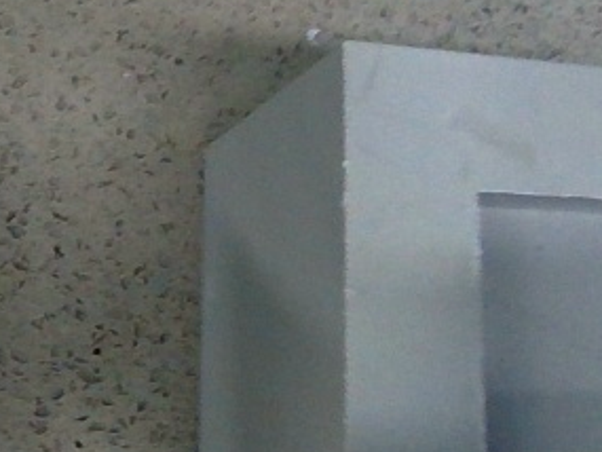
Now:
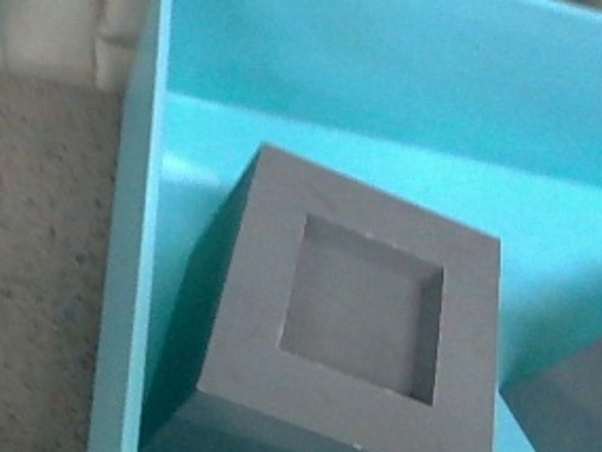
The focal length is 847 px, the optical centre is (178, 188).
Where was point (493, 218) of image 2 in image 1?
out of view
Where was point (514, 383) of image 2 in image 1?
out of view
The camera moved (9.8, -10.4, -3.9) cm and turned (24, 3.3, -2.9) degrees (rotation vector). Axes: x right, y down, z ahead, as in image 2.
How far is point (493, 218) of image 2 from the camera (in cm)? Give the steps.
Same point in image 1: out of view, so can't triangulate
Estimated depth ≈ 40.8 cm
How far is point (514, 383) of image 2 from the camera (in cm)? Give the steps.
Same point in image 1: out of view, so can't triangulate
Estimated depth ≈ 34.5 cm
